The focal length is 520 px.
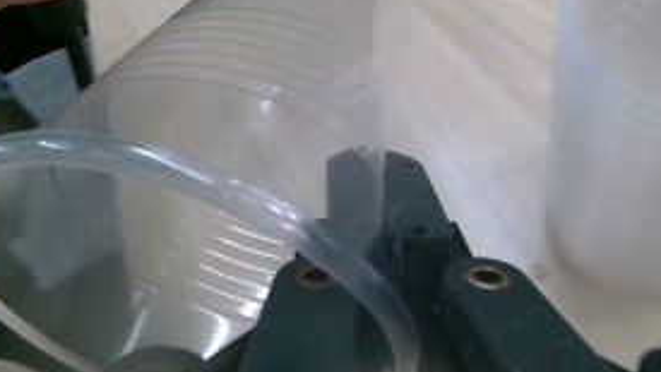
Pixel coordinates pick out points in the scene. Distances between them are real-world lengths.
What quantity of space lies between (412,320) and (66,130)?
58 mm

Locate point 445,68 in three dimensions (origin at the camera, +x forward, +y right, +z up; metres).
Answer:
(0.254, 0.056, 0.058)

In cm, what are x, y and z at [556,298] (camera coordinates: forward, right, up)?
(18.0, 7.7, -3.8)

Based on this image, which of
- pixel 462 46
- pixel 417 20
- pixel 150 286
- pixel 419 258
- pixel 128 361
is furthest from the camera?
pixel 417 20

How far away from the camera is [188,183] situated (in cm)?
6.9

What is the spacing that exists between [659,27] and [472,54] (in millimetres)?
158

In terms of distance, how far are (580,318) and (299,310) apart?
0.14m

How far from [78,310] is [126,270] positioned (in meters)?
0.02

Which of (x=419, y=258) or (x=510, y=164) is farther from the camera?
(x=510, y=164)

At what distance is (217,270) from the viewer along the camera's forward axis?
16.1 centimetres

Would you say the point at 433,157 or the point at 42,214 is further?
the point at 433,157

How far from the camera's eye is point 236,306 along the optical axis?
157 mm

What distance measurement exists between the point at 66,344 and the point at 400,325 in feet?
0.28

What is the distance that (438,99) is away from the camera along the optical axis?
0.802 feet

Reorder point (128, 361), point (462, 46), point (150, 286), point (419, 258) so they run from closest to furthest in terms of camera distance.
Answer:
point (128, 361)
point (419, 258)
point (150, 286)
point (462, 46)

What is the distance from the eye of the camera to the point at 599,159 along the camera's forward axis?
0.452ft

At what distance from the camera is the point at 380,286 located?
0.243 feet

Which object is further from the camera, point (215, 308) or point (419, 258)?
point (215, 308)

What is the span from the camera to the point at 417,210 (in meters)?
0.09

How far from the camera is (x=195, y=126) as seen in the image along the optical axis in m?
0.08

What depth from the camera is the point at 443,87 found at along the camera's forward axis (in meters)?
0.25

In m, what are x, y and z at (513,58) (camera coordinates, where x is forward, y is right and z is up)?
(0.245, 0.086, 0.060)

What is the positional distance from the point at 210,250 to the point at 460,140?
121mm
